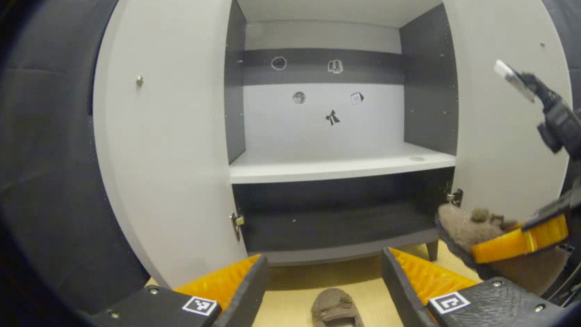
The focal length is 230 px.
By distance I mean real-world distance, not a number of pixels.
**how far between pixel <205, 139> and pixel <285, 252>**
approximately 32.0 cm

**Estimate the distance from the camera to pixel <336, 23>.**
approximately 51.0 cm

**Looking at this photo, what's the depth of pixel <244, 37>?**
approximately 51.1 cm

**Report the depth value at pixel <261, 67>.**
approximately 54.3 cm

**Depth estimate for pixel <285, 252>, please.**
approximately 44.7 cm

**Distance of pixel <341, 77> from the lens?**
approximately 55.5 cm

**How much distance lies between pixel <336, 23> and pixel <261, 67>, point to point?**
approximately 26.6 cm

